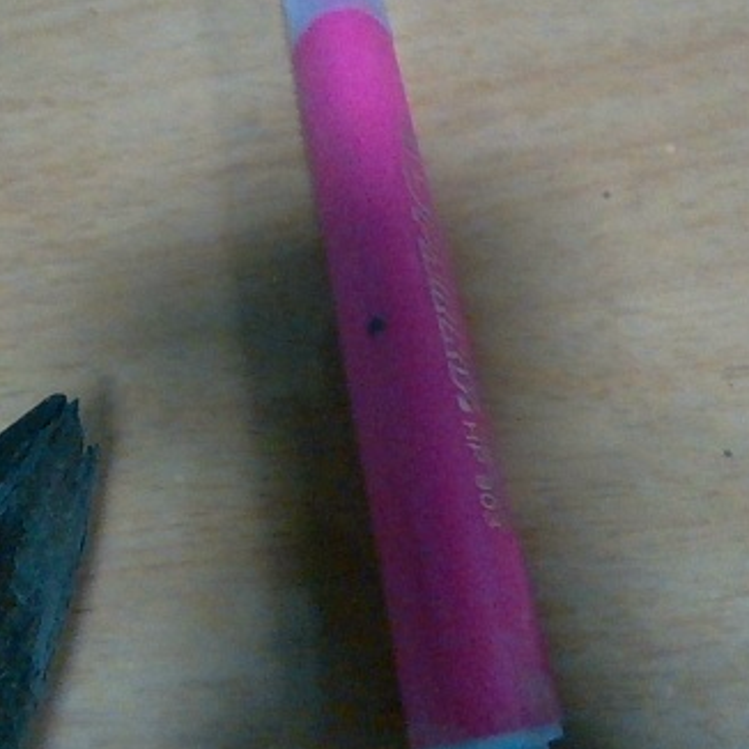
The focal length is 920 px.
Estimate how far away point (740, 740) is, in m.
0.102
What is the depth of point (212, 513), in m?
0.117
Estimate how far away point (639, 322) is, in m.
0.124
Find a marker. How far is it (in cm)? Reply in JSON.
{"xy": [474, 681], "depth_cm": 9.3}
